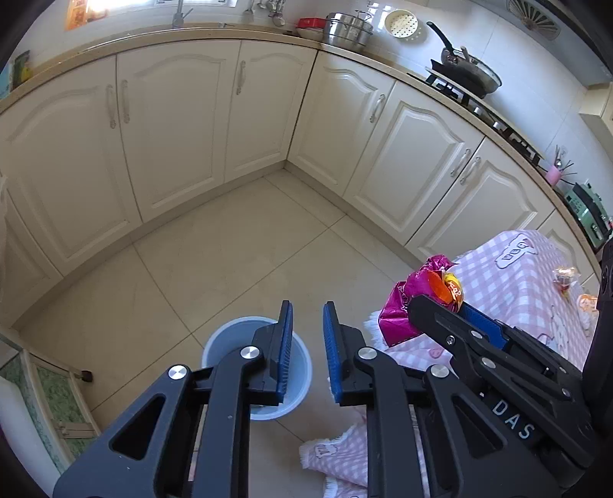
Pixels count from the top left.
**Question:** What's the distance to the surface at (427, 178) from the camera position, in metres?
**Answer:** 0.867

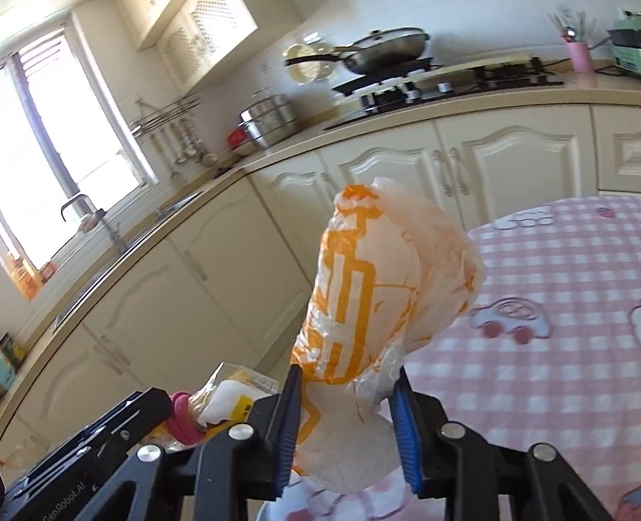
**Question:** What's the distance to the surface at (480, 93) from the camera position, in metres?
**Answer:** 0.633

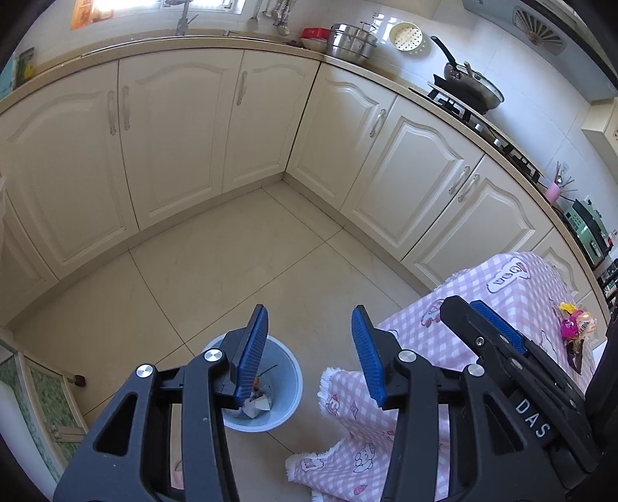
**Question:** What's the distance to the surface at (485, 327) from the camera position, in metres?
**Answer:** 0.099

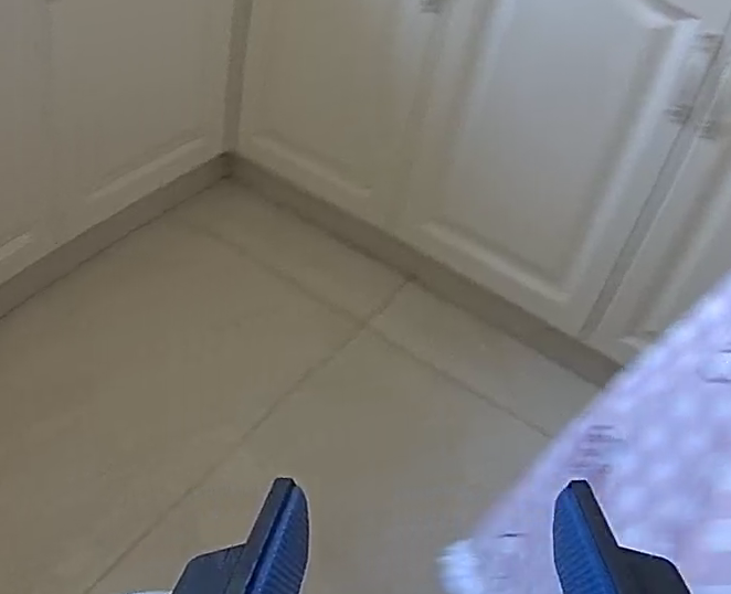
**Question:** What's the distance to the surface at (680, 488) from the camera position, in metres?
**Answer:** 0.274

